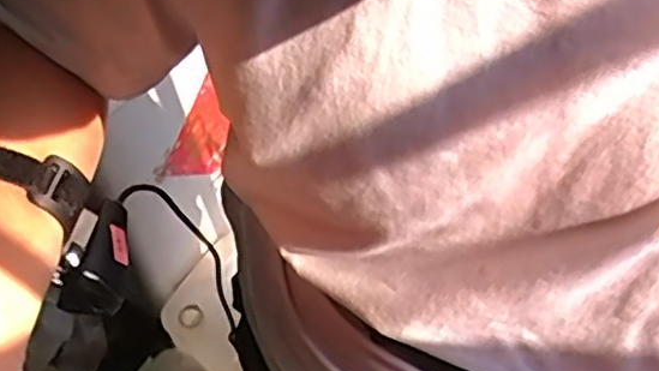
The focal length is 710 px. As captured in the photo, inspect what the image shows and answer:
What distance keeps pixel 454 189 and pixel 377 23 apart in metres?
0.077

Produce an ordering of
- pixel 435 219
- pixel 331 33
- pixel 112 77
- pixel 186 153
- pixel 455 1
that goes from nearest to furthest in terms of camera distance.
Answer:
pixel 455 1
pixel 331 33
pixel 435 219
pixel 112 77
pixel 186 153

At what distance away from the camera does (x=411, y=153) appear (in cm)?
28.4

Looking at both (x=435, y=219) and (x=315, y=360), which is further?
(x=315, y=360)

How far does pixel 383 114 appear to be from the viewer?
281mm

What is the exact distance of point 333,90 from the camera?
287 millimetres

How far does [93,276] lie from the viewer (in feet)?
1.269

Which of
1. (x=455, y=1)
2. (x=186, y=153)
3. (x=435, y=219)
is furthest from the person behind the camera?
(x=186, y=153)

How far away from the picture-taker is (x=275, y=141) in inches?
12.51

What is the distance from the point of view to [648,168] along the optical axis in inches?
9.98

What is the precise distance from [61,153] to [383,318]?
0.656 ft

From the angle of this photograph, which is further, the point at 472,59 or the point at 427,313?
the point at 427,313

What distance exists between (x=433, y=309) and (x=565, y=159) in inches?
4.03

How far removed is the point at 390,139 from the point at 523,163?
0.053m

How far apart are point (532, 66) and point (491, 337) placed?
5.84 inches

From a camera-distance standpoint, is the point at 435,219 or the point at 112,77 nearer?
the point at 435,219

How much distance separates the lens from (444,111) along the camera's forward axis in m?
0.269

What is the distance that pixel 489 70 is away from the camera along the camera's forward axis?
256 mm

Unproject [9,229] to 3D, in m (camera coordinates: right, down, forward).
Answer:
(-0.154, 0.021, 0.343)

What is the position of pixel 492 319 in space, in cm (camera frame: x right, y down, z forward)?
(7.6, 6.2, 32.6)

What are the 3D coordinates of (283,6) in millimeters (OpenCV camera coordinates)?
(-18, -71, 280)

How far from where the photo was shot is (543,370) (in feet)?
1.154

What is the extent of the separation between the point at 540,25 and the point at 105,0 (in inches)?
8.65
